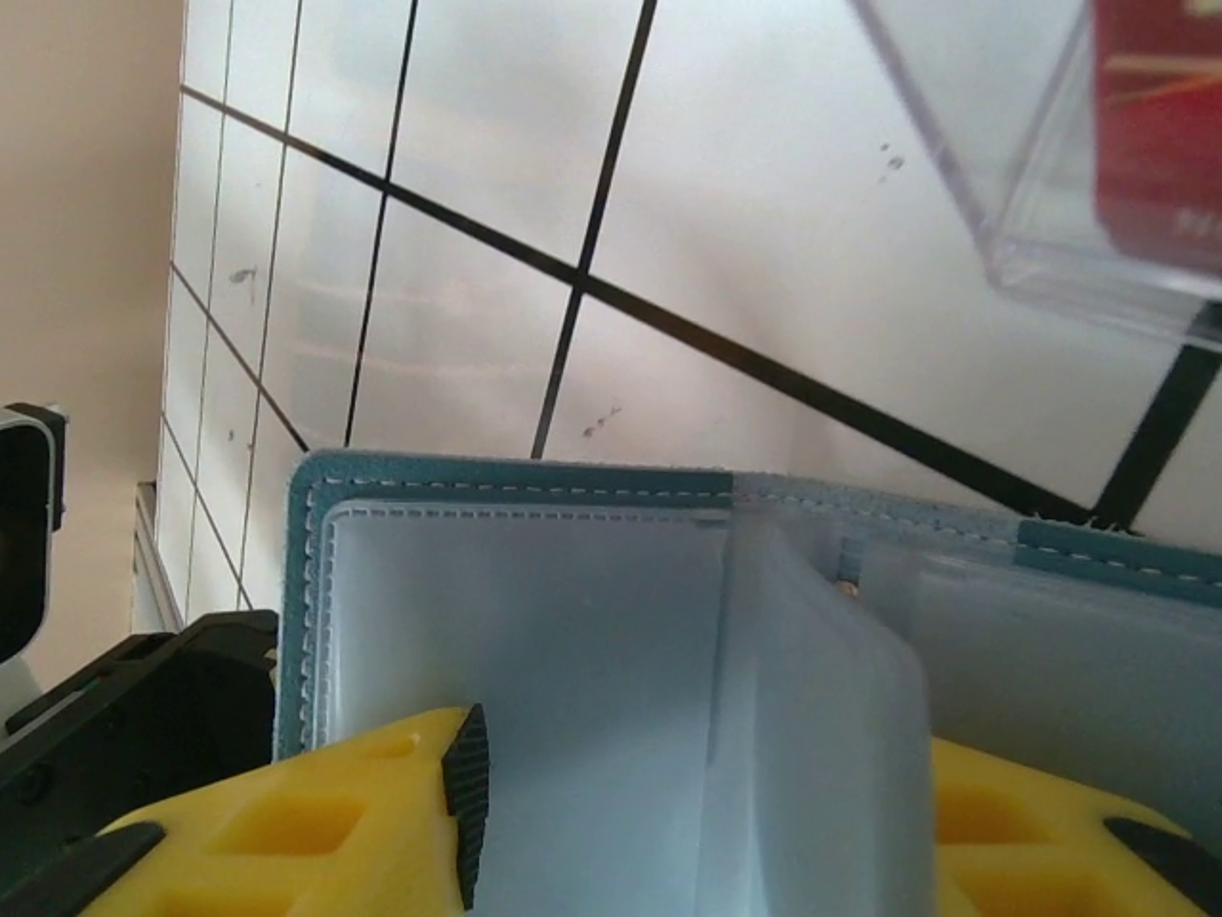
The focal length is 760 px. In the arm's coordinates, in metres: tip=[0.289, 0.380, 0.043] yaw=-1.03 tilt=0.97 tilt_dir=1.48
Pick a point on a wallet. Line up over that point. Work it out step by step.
Wallet: pixel (715, 663)
Going straight down, the gripper lands at: (653, 737)
Error right in the picture ≈ 0.003 m
Error up in the picture ≈ 0.009 m
Picture right, in the arm's axes = (cos(yaw), sin(yaw)) = (cos(-1.03), sin(-1.03)) = (0.515, -0.857)
Picture up, in the arm's axes = (-sin(yaw), cos(yaw)) = (0.857, 0.515)
Move = error right · picture right + error up · picture up = 0.003 · (0.515, -0.857) + 0.009 · (0.857, 0.515) = (0.009, 0.002) m
Goal = tip + move = (0.289, 0.380) + (0.009, 0.002) = (0.298, 0.382) m
Length of the move = √(0.009² + 0.002²) = 0.009 m
Lined up already (within 0.02 m)? 0.009 < 0.02, so yes
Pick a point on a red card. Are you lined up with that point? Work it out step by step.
Red card: pixel (1156, 46)
Going straight down, the gripper lands at: (653, 737)
Error right in the picture ≈ 0.051 m
Error up in the picture ≈ 0.075 m
Picture right, in the arm's axes = (cos(yaw), sin(yaw)) = (cos(-1.03), sin(-1.03)) = (0.515, -0.857)
Picture up, in the arm's axes = (-sin(yaw), cos(yaw)) = (0.857, 0.515)
Move = error right · picture right + error up · picture up = 0.051 · (0.515, -0.857) + 0.075 · (0.857, 0.515) = (0.091, -0.005) m
Goal = tip + move = (0.289, 0.380) + (0.091, -0.005) = (0.380, 0.375) m
Length of the move = √(0.091² + (-0.005)²) = 0.091 m
Lined up (within 0.02 m)? 0.091 ≥ 0.02, so no
